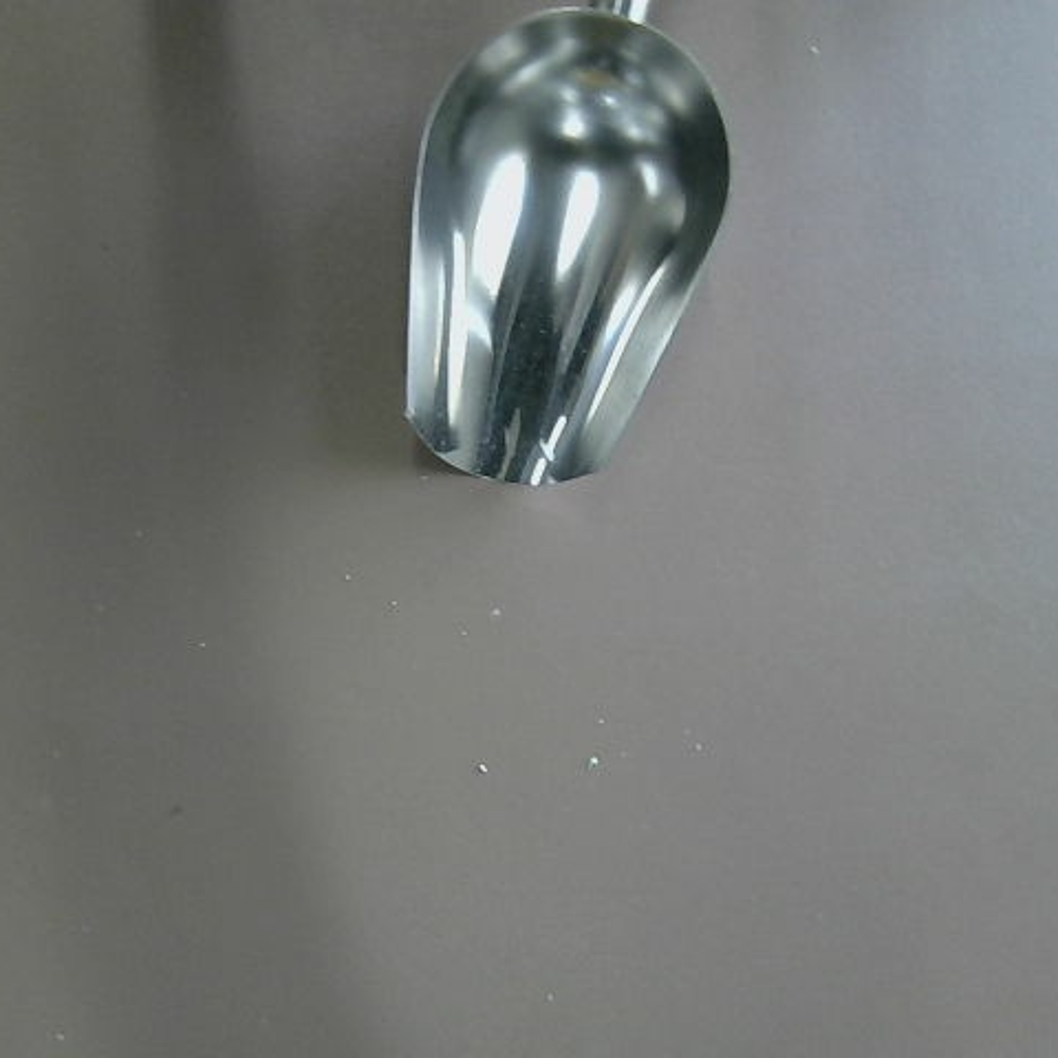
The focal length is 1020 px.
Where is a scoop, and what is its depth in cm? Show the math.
Position in the image: (576, 155)
Opposite edges: (415, 225), (704, 254)
Size in the image = sqrt((704 - 415)^2 + (254 - 225)^2) = 290 px
Actual size: about 9.2 cm
Depth = focal length * actual size / size in the image = 1020 * 9.2 / 290 = 32.4 cm
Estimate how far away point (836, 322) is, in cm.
36.3
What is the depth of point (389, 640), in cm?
35.5
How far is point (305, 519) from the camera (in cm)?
35.1
